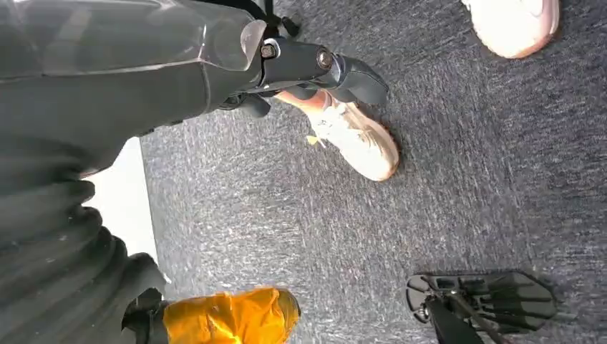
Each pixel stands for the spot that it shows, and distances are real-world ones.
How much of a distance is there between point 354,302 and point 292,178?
0.298 m

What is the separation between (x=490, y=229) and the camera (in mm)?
469

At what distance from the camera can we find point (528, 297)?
42.9cm

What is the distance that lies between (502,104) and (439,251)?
0.822ft

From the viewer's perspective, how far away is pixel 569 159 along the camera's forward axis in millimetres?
409

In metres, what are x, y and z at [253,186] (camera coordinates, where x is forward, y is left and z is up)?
(0.806, 0.129, -0.035)

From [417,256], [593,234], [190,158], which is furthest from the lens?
[190,158]

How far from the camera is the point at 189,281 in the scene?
1.022 m

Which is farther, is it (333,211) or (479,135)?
(333,211)

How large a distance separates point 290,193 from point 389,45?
0.373m

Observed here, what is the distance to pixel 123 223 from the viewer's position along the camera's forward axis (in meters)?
1.102

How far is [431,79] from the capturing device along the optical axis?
1.696ft

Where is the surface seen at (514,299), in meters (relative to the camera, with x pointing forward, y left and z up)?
(0.438, -0.300, -0.180)

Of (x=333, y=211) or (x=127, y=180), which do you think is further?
(x=127, y=180)

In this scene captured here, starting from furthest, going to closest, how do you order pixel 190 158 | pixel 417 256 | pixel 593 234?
pixel 190 158, pixel 417 256, pixel 593 234

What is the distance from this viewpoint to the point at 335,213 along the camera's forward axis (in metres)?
0.647

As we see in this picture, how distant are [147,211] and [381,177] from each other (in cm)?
96.2

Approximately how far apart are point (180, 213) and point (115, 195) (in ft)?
0.898

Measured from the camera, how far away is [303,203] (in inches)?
27.68

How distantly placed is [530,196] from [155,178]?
3.645 ft

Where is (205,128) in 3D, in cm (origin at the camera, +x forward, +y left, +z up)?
(93.3, 29.6, 13.4)

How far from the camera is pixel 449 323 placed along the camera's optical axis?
0.393 metres
